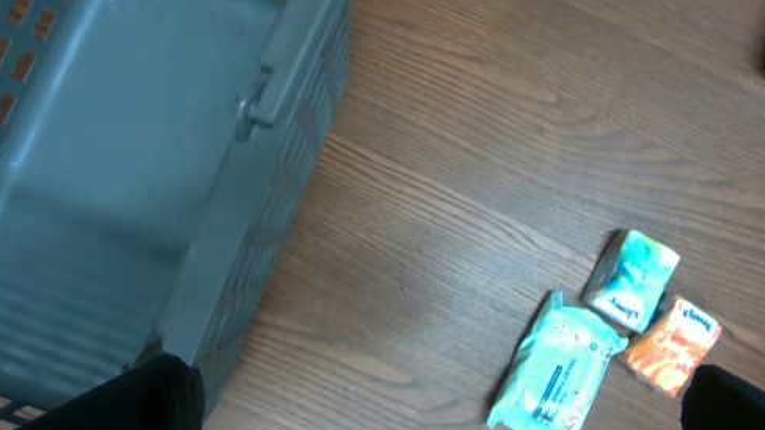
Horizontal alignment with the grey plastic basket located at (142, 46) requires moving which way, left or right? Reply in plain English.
Relative to the gripper, the grey plastic basket located at (142, 46) is on the left.
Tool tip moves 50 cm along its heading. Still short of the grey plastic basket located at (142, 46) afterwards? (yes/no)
no
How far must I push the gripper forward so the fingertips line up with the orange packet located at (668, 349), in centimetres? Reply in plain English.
The approach-axis offset between the TCP and the orange packet located at (668, 349) is 25.8 cm.
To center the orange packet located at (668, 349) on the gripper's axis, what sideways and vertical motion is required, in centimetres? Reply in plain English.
The alignment correction needed for the orange packet located at (668, 349) in the gripper frame is 19.1 cm right and 22.1 cm down.
